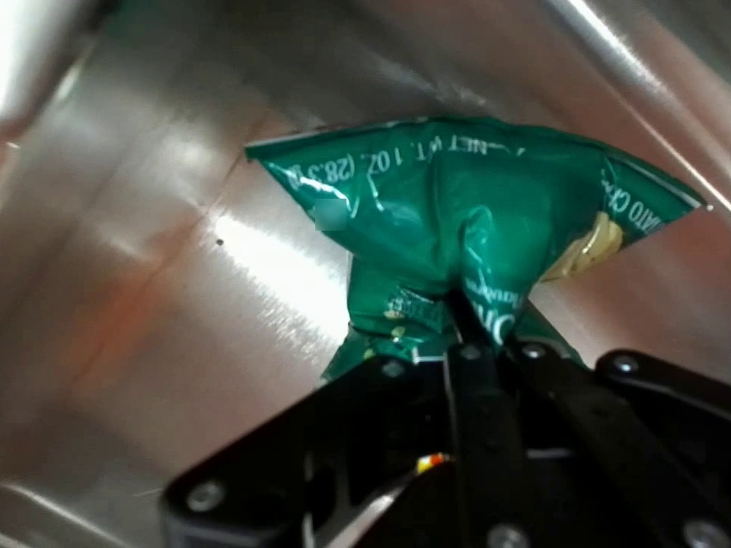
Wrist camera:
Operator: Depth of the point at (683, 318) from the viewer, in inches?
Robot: About 8.3 in
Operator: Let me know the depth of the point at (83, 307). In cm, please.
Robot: About 21.5 cm
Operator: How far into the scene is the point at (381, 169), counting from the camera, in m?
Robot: About 0.132 m
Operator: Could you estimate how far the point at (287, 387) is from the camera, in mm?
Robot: About 242 mm
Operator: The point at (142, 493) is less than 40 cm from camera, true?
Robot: Yes
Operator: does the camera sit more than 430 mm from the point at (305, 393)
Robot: No
